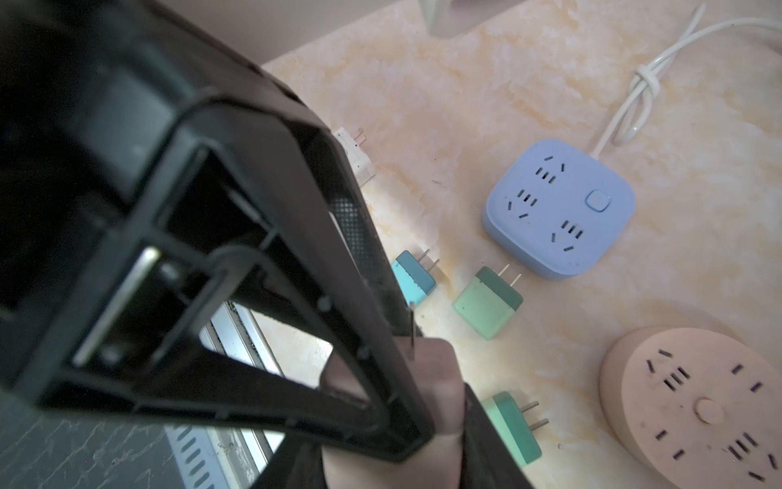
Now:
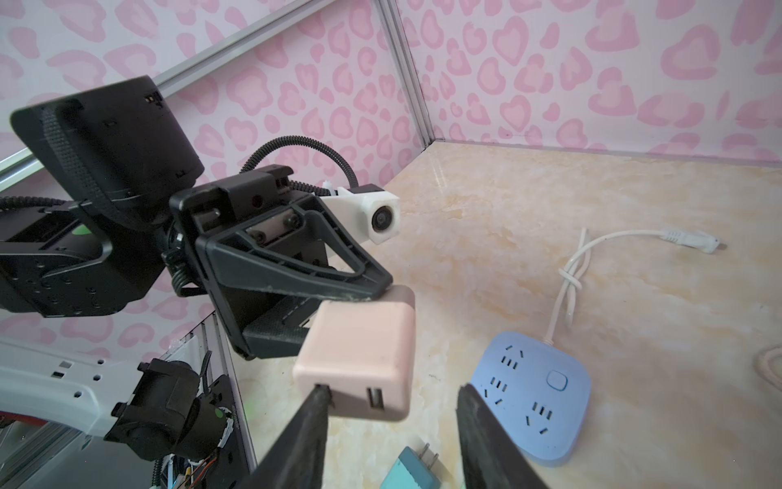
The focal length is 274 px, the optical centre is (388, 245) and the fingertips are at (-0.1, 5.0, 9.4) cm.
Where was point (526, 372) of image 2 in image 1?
[563, 188]
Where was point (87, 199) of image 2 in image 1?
out of view
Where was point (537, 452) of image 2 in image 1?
[555, 266]
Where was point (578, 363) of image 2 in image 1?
[628, 185]
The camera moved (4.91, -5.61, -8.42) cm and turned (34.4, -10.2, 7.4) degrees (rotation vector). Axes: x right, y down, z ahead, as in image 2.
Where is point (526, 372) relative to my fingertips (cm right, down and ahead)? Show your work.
Same point in image 1: (563, 188)
Lens distortion: small
Corrected for the turn = (563, 188) rotated by (-34.4, 10.2, -7.4) degrees = (651, 332)
Parallax in x = 651 - 526 = 125 px
Pixels from centre = 651 - 388 = 263 px
Depth = (focal length · move right - pixels from centre · move ahead) / parallax = (274 · 4.91 - 263 · (-8.42)) / 125 = (1345.34 - (-2214.46)) / 125 = 3559.8 / 125 = 28.5 cm
Right of the camera ≈ 14.3 cm
Down from the camera ≈ 12.4 cm
Offset = (right, down, depth) - fingertips = (14.3, 12.4, 28.5) - (-0.1, 5.0, 9.4) = (14.4, 7.4, 19.1) cm
Between the fingers? no
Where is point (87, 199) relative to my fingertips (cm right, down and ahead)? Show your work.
Same point in image 1: out of view, so can't triangulate
Estimated depth ≈ 16.4 cm
Right of the camera ≈ -18.1 cm
Down from the camera ≈ -2.6 cm
Offset = (right, down, depth) - fingertips = (-18.1, -2.6, 16.4) - (-0.1, 5.0, 9.4) = (-18.0, -7.6, 7.0) cm
Between the fingers? no
